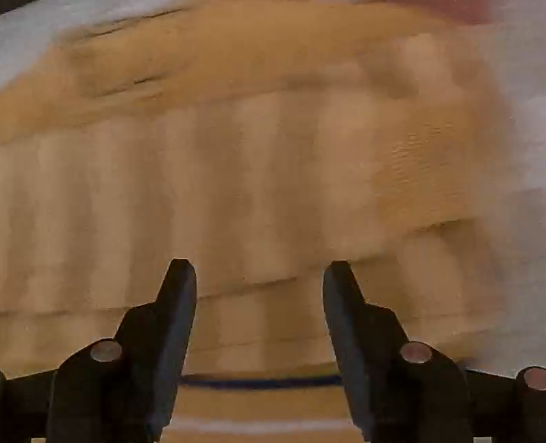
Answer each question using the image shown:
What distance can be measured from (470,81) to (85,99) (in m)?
0.240

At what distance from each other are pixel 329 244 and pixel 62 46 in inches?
10.02

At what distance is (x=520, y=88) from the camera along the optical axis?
0.628ft

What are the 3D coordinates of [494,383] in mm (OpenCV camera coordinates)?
(45, 35, 74)

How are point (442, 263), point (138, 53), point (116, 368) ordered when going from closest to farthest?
point (116, 368) → point (442, 263) → point (138, 53)

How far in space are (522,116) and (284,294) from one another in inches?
5.92

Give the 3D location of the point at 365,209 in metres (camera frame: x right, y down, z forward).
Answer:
(0.042, -0.005, 0.191)

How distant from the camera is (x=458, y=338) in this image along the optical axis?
16.7cm

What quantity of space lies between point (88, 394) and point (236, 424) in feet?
0.392

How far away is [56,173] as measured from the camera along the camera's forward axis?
241 millimetres

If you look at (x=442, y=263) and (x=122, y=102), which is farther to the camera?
(x=122, y=102)

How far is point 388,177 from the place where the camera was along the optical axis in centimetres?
19.4

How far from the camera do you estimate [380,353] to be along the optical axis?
0.086 meters

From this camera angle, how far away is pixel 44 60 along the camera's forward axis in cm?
28.1

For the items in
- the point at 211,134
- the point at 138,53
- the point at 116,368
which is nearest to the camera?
the point at 116,368

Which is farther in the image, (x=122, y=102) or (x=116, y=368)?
(x=122, y=102)

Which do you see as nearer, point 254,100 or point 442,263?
point 442,263

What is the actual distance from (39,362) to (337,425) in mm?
160

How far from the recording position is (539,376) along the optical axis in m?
0.070

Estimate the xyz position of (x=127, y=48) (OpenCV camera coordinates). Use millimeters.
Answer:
(-102, -118, 264)

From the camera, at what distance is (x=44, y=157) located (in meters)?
0.249

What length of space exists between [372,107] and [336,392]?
0.140m

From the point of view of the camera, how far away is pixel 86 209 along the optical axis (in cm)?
22.5
